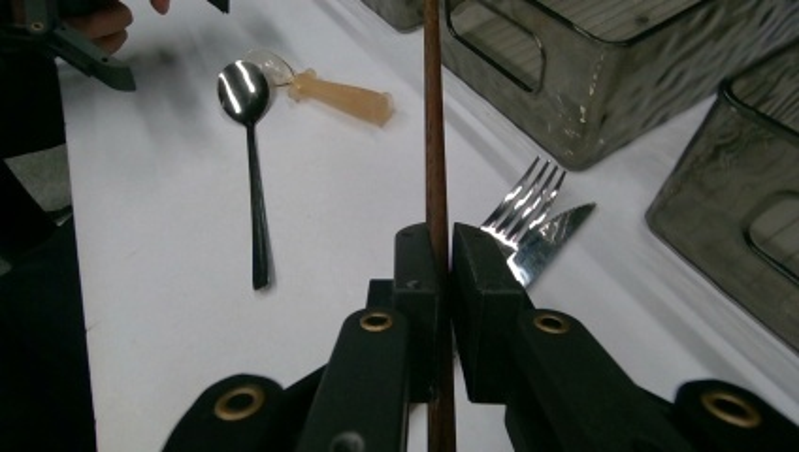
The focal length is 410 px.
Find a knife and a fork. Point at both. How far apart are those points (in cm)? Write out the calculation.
Knife: pixel (545, 240), depth ≈ 19.4 cm
Fork: pixel (521, 211), depth ≈ 20.4 cm
Difference in the image plane ≈ 1.6 cm
Depth difference = 20.4 - 19.4 = 1.0 cm
Straight-line distance = √(difference in the image plane² + depth difference²) = √(1.6² + 1.0²) = 1.9 cm
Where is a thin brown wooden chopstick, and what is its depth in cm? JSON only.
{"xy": [441, 405], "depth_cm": 7.9}
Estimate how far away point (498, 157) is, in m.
0.23
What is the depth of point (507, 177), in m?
0.22
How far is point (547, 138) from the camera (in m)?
0.22
